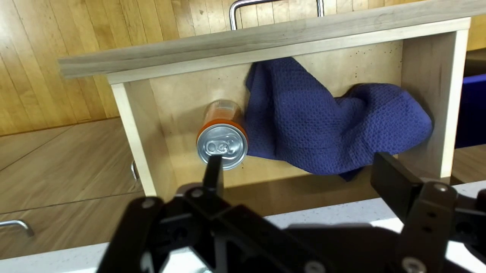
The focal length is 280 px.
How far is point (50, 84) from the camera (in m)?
1.056
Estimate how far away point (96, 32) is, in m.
1.006
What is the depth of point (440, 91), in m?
0.315
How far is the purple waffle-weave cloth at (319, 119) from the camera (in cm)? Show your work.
Actual size: about 21.0 cm
Opposite edges: (248, 101), (415, 145)
Size in the image = sqrt((415 - 248)^2 + (145 - 101)^2) = 173 px
Distance = focal length * actual size / size in the image = 280 * 21.0 / 173 = 34.0 cm
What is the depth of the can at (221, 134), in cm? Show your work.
Actual size: about 5.2 cm
Opposite edges: (197, 134), (246, 134)
Size in the image = 246 - 197 = 49 px
Distance = focal length * actual size / size in the image = 280 * 5.2 / 49 = 29.7 cm
